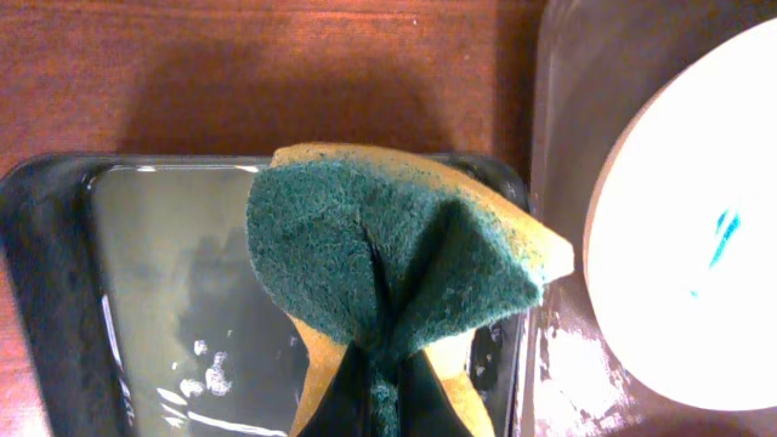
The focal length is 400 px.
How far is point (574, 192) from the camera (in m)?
0.190
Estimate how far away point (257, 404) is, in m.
0.204
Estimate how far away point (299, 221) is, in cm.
9.1
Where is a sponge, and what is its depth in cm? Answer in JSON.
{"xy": [344, 199], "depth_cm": 8.8}
